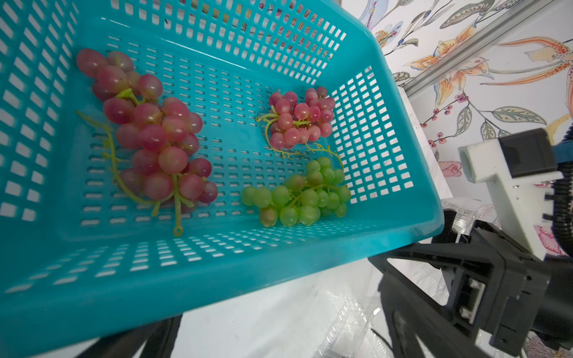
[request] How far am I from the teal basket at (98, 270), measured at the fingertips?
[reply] The teal basket at (98, 270) is 77 mm away.
